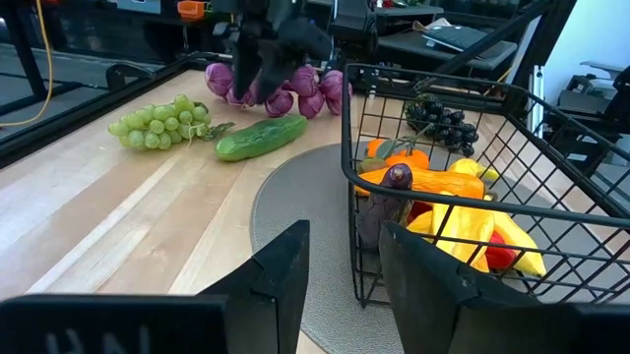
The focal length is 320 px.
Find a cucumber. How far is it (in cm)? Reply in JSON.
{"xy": [254, 141], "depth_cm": 42.5}
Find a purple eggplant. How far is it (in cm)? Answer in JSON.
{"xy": [375, 214], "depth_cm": 26.4}
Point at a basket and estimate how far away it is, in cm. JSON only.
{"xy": [587, 242], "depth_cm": 34.4}
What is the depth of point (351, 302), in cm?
26.0
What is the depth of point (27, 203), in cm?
32.3
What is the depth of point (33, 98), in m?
2.262
